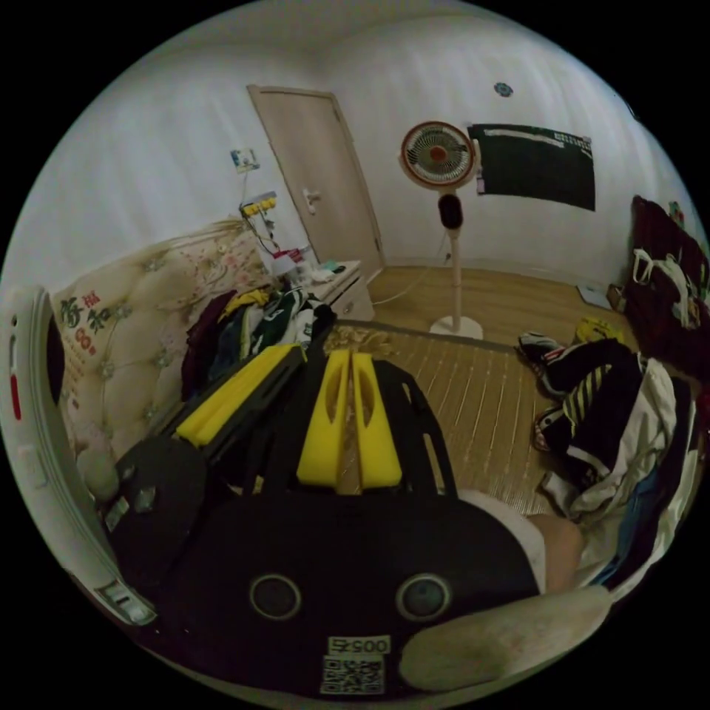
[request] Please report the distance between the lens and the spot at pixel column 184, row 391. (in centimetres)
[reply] 106.2 cm
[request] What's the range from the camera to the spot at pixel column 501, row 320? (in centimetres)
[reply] 161.1 cm
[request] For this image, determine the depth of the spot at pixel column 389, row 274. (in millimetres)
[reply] 2832 mm
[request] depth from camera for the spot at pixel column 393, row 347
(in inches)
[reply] 36.1 in
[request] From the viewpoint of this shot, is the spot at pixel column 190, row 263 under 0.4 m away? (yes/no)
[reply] No
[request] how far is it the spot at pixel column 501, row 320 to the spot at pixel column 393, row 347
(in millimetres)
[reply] 1381 mm
